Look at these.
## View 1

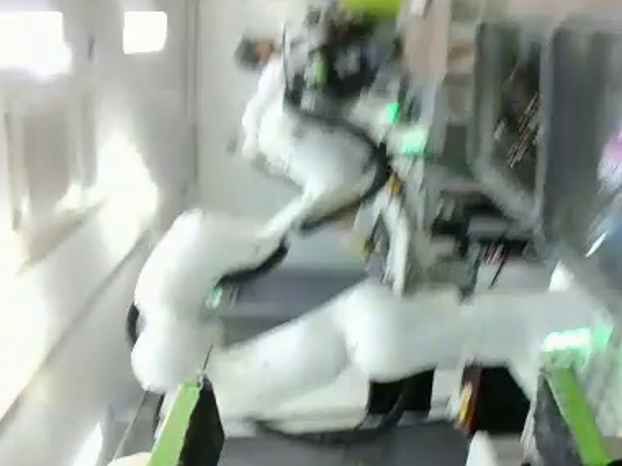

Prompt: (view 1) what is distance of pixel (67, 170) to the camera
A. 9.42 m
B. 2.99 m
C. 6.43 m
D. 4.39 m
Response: B

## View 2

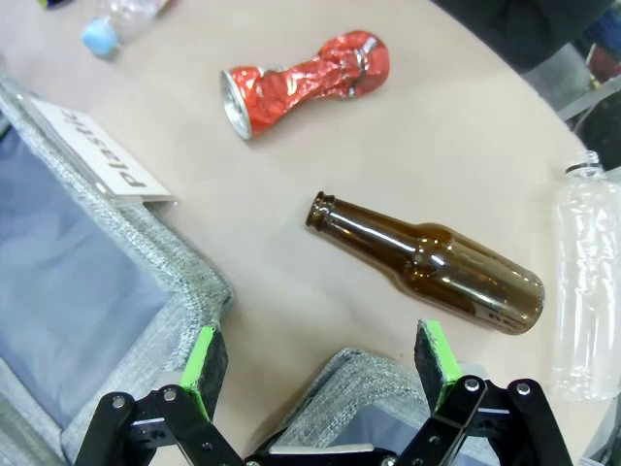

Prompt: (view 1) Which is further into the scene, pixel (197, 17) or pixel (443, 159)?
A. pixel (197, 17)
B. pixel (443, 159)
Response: A

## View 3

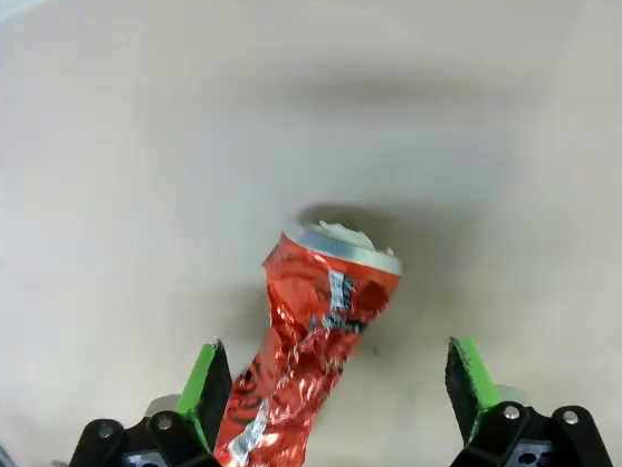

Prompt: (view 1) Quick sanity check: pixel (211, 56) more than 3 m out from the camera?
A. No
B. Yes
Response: B

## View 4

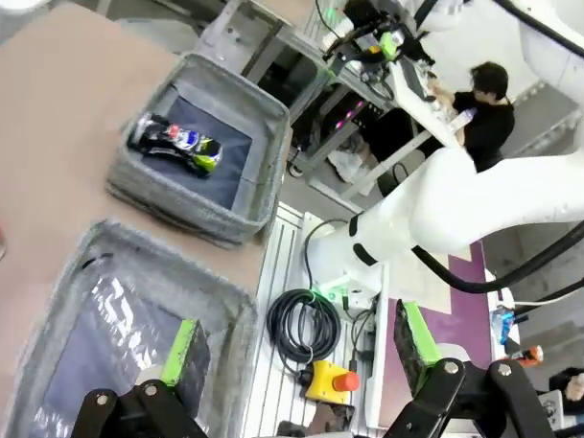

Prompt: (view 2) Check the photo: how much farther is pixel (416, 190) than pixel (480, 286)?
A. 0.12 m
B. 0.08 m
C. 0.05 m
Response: C

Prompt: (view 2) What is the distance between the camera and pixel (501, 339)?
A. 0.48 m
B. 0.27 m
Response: B

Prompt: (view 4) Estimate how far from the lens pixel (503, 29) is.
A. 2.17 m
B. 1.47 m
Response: A

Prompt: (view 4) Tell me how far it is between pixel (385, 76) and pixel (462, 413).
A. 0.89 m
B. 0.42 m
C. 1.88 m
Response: C

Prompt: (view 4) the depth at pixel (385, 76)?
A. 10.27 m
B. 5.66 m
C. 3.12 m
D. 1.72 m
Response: D

